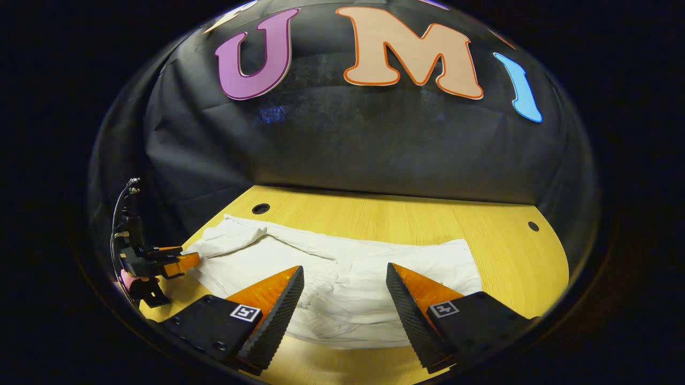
Would you say pixel (x=231, y=269) or pixel (x=467, y=192) is farther from the camera?
=> pixel (x=467, y=192)
How much distance separates the camera from pixel (x=219, y=213)?
=> 41.7 centimetres
Estimate how far from the lens pixel (x=416, y=151) is.
=> 37.0 centimetres
